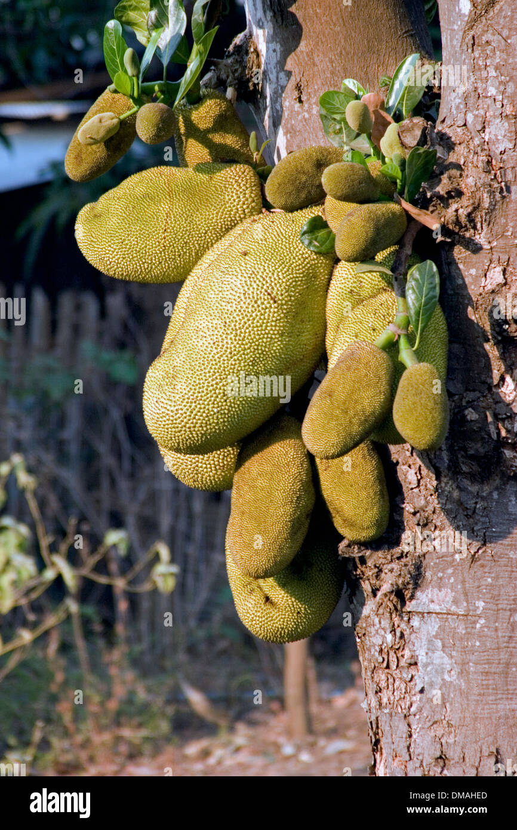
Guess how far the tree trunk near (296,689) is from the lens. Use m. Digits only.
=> 4.8
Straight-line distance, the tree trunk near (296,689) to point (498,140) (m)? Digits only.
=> 3.4
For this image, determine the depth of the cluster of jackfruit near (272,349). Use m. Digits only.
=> 2.0
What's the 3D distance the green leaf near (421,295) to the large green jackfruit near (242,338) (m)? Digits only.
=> 0.3
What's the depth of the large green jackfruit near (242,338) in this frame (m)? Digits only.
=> 2.0
